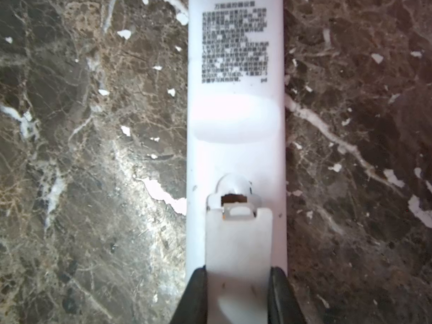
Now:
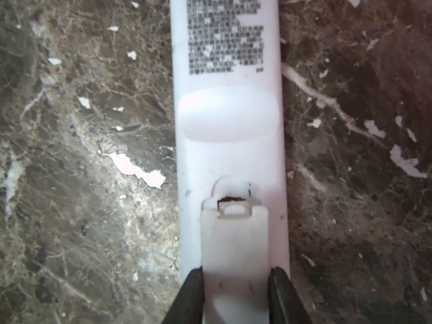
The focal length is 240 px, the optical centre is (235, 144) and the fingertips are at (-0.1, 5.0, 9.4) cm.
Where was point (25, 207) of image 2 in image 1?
[62, 220]
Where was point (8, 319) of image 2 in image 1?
out of view
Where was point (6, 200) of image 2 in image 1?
[47, 212]
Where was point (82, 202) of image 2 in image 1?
[114, 221]
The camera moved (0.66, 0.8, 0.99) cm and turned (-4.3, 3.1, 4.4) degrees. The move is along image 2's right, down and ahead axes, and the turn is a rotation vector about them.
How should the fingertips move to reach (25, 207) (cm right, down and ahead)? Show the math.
In image 1: (62, 220)
Lens distortion: small
Without the rotation = (62, 220) rotated by (4.3, -3.1, -4.4) degrees = (52, 217)
Parallax in x = 52 - 25 = 27 px
Pixels from centre = 52 - 235 = -183 px
Depth = (focal length * move right - pixels from centre * move ahead) / parallax = (240 * 0.66 - (-183) * 0.99) / 27 = (158.4 - (-181.17)) / 27 = 339.57 / 27 = 12.6 cm
Right of the camera ≈ -11.1 cm
Down from the camera ≈ 3.1 cm
From the fingertips = (right, down, depth) - fingertips = (-11.1, 3.1, 12.6) - (-0.1, 5.0, 9.4) = (-11.0, -1.9, 3.2) cm
Between the fingers? no
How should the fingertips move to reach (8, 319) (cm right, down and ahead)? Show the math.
In image 1: out of view, so can't triangulate
Estimated depth ≈ 12.5 cm
Right of the camera ≈ -12.0 cm
Down from the camera ≈ 8.6 cm
From the fingertips = (right, down, depth) - fingertips = (-12.0, 8.6, 12.5) - (-0.1, 5.0, 9.4) = (-11.9, 3.6, 3.1) cm
Between the fingers? no
